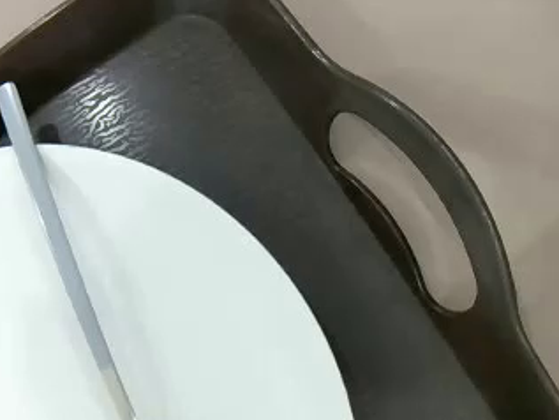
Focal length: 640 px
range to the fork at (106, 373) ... 22cm
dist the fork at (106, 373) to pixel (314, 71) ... 13cm
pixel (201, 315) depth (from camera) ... 22cm
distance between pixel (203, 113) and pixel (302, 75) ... 4cm
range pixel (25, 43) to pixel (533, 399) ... 24cm
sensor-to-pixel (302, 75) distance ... 24cm
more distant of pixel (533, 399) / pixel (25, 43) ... pixel (25, 43)
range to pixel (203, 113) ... 25cm
